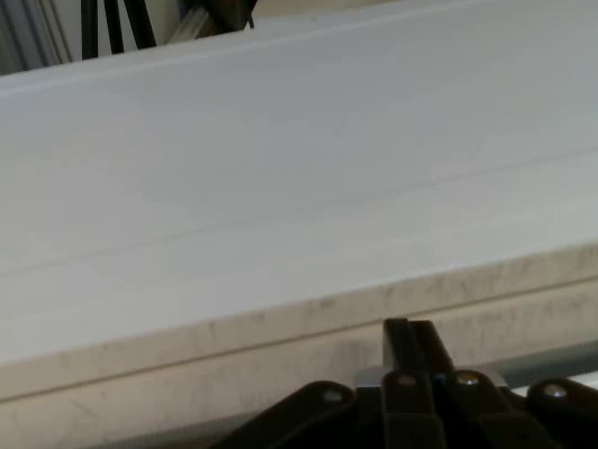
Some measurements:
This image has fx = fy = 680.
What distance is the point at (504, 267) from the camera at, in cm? About 23.7 cm.
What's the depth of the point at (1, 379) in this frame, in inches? About 9.0 in.
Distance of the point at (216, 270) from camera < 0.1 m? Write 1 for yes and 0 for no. 0
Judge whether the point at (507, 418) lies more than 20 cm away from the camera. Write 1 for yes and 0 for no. 0
